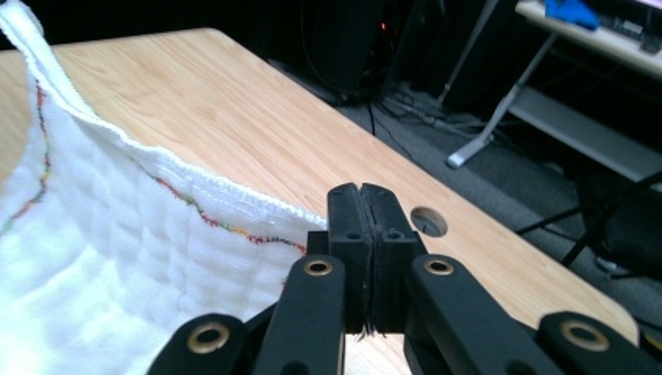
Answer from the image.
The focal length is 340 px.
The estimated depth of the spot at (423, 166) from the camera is 169.4 cm.
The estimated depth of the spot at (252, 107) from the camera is 50.8 cm.
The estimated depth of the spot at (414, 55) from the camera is 212.4 cm.
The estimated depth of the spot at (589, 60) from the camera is 163.9 cm.
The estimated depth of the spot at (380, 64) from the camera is 184.9 cm.
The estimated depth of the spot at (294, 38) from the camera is 172.0 cm.
